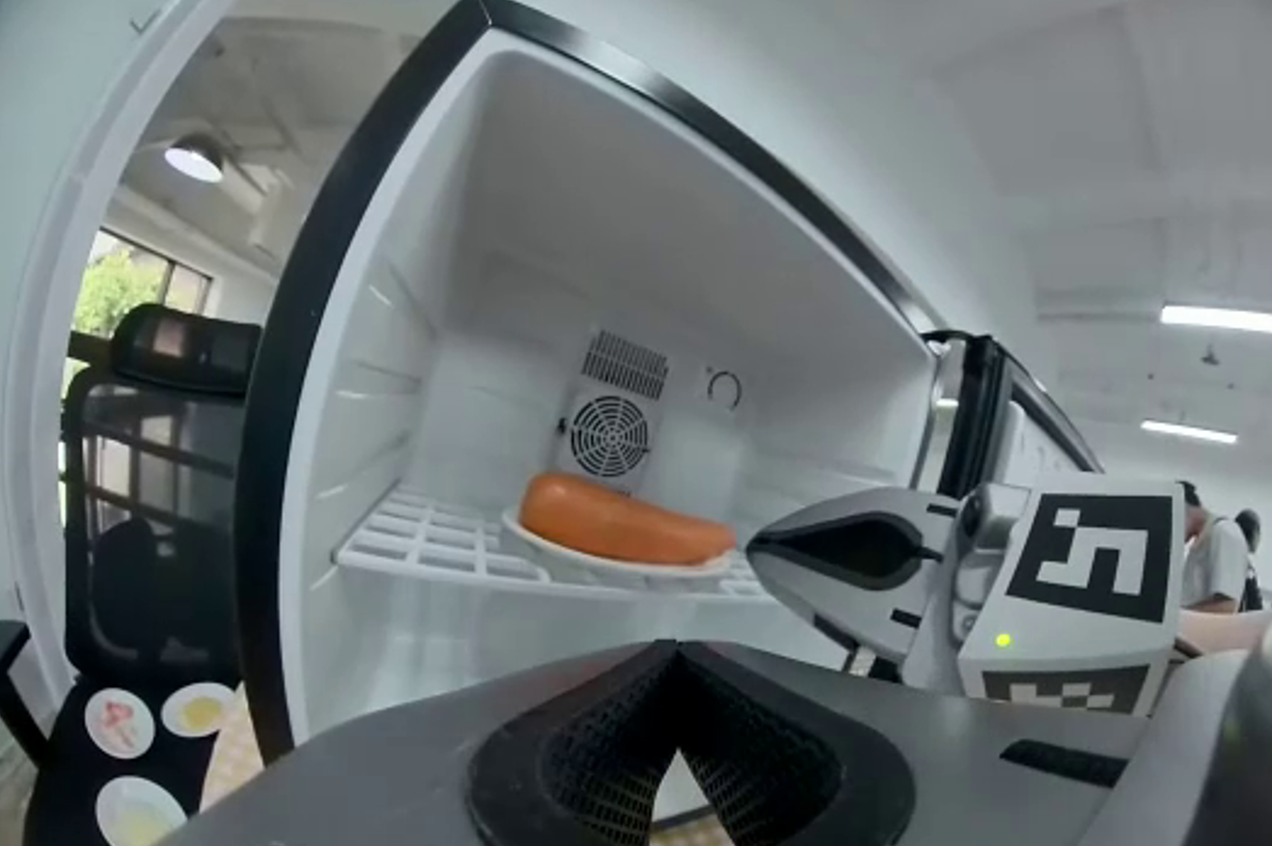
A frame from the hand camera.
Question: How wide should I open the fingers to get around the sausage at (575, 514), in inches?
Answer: 1.5 in

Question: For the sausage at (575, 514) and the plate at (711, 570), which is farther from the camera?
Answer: The plate

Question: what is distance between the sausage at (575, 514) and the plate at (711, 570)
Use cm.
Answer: 10.6 cm

